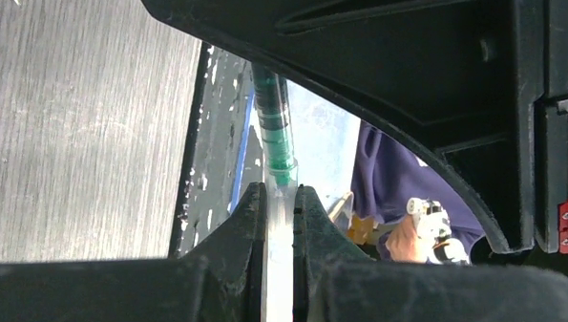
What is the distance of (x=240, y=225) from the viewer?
0.099 meters

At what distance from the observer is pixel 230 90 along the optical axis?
0.262m

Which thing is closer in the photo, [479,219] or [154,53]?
[479,219]

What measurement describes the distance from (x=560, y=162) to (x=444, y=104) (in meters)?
0.028

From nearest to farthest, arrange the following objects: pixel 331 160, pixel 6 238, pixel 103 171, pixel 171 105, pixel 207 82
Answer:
1. pixel 6 238
2. pixel 103 171
3. pixel 171 105
4. pixel 207 82
5. pixel 331 160

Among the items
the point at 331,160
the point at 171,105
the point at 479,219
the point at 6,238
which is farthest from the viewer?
the point at 331,160

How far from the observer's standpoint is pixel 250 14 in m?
0.093

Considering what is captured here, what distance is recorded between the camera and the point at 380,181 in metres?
1.109

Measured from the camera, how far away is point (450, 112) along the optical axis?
10.0 cm

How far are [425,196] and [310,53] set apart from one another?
42.52 inches

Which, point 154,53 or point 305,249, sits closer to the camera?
point 305,249

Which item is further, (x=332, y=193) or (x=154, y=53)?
(x=332, y=193)

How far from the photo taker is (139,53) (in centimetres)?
17.6

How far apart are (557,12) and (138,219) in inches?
7.11

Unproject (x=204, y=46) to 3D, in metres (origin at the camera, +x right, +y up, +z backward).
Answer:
(-0.044, 0.064, -0.226)

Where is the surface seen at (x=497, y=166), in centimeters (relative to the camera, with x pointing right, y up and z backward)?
(5.2, -0.1, -10.1)

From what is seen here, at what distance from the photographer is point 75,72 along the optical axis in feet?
0.480

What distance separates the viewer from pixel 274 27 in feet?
0.309

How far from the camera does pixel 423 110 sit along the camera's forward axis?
102 mm

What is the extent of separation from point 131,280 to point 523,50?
76 millimetres

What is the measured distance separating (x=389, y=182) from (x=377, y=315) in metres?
1.108

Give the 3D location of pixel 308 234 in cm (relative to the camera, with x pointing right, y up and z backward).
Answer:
(0.5, -1.6, -9.3)
